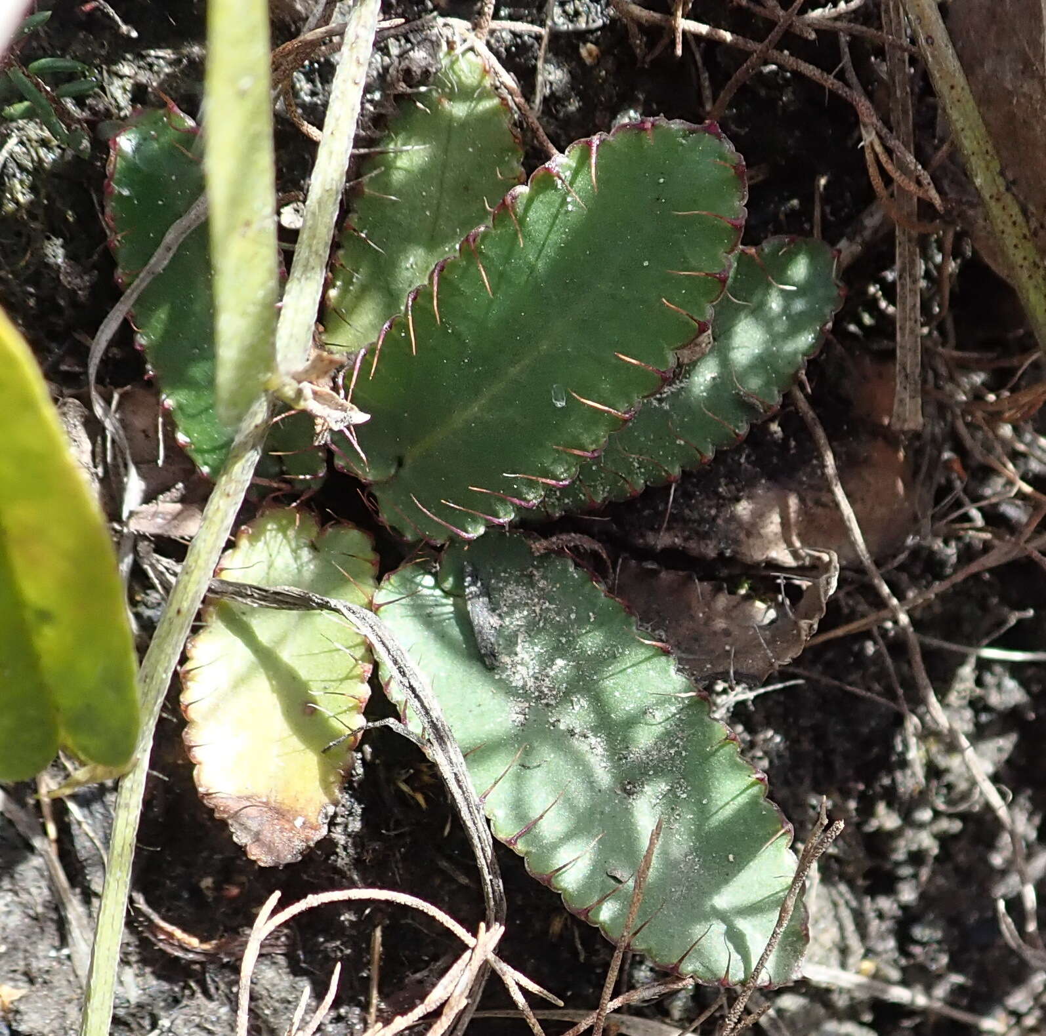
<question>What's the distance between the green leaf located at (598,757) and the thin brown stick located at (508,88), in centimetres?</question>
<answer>6.1</answer>
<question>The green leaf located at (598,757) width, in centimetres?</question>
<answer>2.1</answer>
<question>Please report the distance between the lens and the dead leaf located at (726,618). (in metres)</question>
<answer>0.139</answer>
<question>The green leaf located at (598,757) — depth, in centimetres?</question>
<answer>12.7</answer>
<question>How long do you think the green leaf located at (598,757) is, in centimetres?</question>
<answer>4.8</answer>
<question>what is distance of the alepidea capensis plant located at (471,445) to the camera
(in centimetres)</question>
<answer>12.8</answer>
